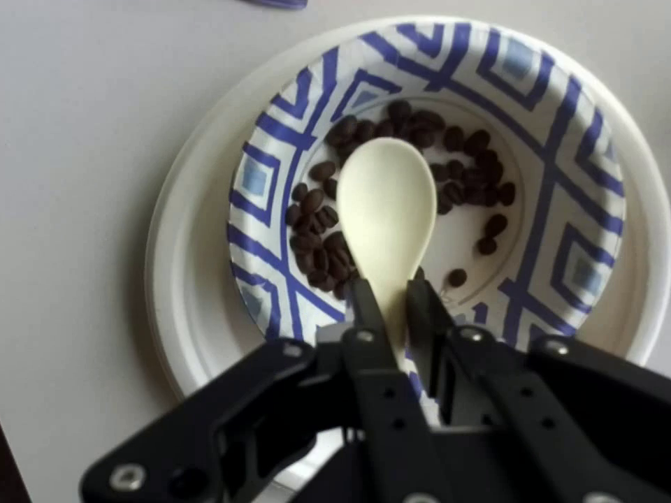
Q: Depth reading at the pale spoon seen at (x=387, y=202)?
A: About 18.1 cm
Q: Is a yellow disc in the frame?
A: No
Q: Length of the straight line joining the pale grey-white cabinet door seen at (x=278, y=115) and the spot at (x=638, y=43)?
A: Not found
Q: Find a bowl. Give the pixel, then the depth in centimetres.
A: (x=554, y=168), 21.2 cm
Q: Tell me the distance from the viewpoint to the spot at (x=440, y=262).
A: About 23.7 cm
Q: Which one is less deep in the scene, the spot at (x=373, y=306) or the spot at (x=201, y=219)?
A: The spot at (x=373, y=306)
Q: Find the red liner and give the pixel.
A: Not in view
